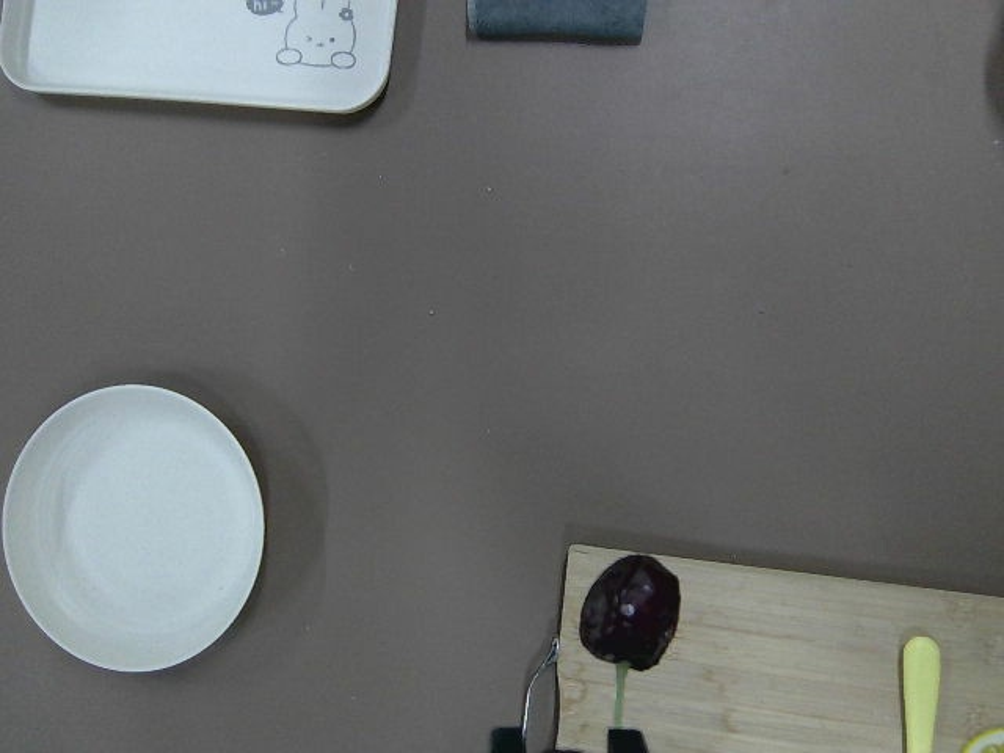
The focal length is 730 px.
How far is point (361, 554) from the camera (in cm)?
51.3
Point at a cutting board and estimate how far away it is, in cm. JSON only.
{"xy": [786, 653], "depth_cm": 46.2}
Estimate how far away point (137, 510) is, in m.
0.53
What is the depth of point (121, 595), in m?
0.53
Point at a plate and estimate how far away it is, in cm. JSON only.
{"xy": [135, 529], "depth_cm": 53.0}
